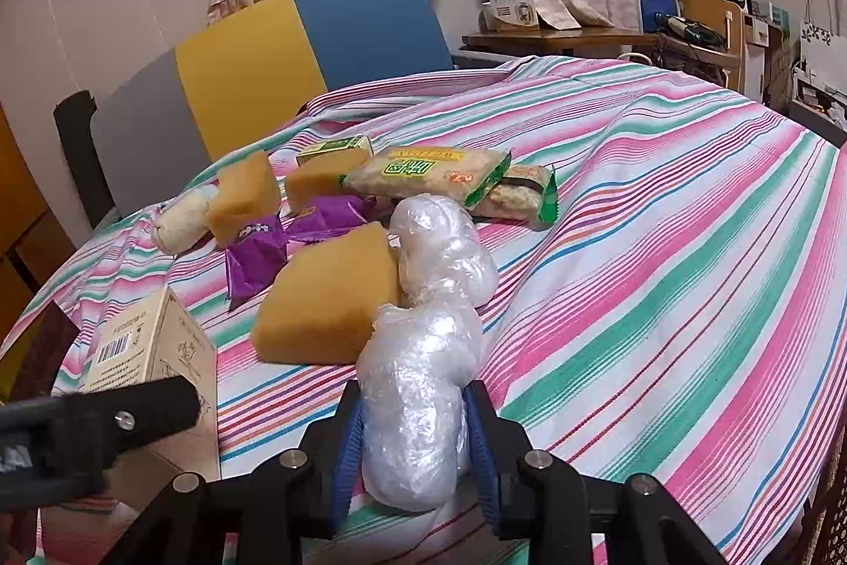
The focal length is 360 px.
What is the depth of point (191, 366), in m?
0.150
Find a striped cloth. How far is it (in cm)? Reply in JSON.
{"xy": [685, 330], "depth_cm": 12.4}
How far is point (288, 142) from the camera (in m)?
0.400
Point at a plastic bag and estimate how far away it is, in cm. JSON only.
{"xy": [417, 361], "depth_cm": 10.5}
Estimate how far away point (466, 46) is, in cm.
110.3
